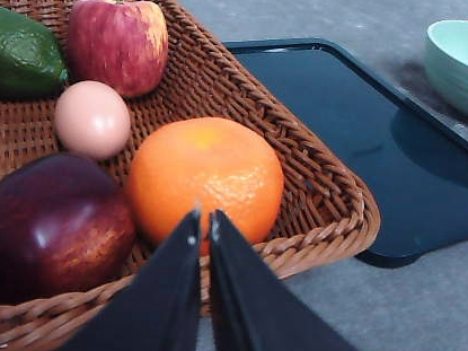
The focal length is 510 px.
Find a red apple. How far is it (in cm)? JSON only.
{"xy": [117, 43], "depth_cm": 33.5}
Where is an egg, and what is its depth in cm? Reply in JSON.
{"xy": [91, 119], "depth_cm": 28.9}
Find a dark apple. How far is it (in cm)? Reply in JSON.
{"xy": [46, 224], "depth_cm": 19.3}
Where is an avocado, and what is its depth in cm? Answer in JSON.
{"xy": [5, 51], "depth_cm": 32.7}
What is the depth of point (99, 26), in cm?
33.4
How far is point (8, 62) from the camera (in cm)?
32.7
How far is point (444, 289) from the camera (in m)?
0.28
